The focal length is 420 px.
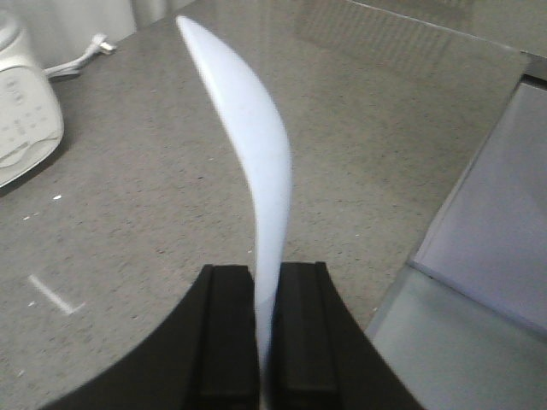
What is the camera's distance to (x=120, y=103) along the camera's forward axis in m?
0.679

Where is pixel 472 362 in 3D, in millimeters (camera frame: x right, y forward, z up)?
(547, 1153, -469)

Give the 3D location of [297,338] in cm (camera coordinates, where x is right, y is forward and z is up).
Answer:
(0.6, 8.5, -3.0)

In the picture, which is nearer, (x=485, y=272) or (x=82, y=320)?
(x=82, y=320)

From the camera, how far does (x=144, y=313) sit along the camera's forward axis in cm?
43.8

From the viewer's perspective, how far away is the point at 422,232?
0.491 metres

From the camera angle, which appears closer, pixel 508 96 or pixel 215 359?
pixel 215 359

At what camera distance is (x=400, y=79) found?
2.348 ft

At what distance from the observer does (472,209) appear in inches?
39.41

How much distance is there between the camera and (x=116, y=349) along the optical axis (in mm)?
413

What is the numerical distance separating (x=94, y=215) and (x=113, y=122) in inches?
7.18

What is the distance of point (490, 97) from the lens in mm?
680

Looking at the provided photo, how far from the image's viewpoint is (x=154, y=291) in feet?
1.494

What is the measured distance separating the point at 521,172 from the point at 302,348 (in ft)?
3.124

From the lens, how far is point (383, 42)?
800 mm

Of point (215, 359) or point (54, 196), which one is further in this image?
point (54, 196)

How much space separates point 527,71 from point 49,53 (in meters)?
0.827

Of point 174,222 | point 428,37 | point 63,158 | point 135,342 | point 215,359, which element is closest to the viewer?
point 215,359

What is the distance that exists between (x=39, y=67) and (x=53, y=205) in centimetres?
17.7

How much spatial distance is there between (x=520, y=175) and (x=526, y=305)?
1.437 feet

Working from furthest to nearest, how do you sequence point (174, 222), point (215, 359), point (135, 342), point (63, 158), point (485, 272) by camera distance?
point (485, 272)
point (63, 158)
point (174, 222)
point (135, 342)
point (215, 359)

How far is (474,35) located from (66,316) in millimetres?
825

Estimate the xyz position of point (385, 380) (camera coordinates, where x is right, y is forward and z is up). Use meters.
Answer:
(0.020, 0.072, -0.032)
